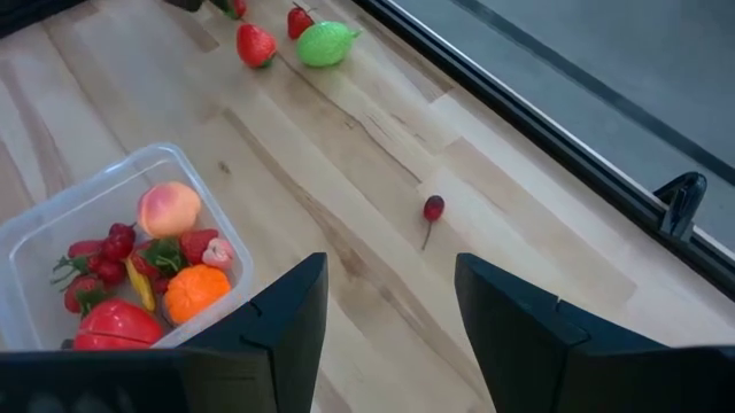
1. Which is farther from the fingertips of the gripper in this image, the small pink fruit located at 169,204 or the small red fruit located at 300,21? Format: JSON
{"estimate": "small red fruit"}
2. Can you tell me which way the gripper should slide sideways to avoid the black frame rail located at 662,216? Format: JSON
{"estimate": "left"}
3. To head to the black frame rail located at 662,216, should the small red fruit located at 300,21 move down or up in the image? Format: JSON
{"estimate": "down"}
